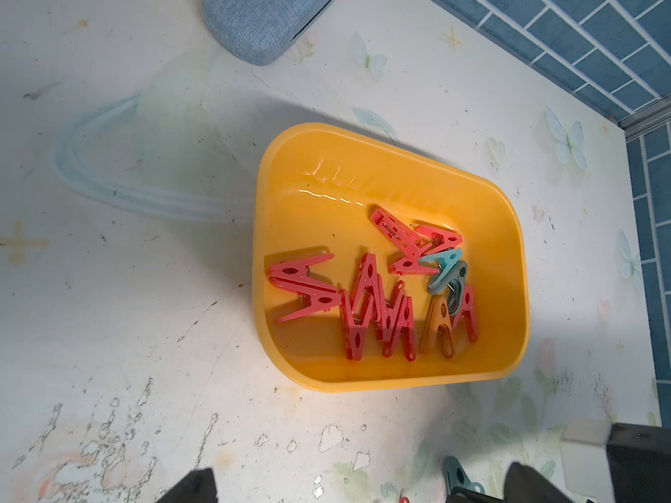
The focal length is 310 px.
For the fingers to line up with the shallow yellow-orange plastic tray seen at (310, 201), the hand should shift 43 mm left.
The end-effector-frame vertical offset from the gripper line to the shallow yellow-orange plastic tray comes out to 34 mm up.
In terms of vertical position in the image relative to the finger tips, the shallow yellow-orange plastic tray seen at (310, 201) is further up.
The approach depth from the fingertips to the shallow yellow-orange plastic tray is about 208 mm.
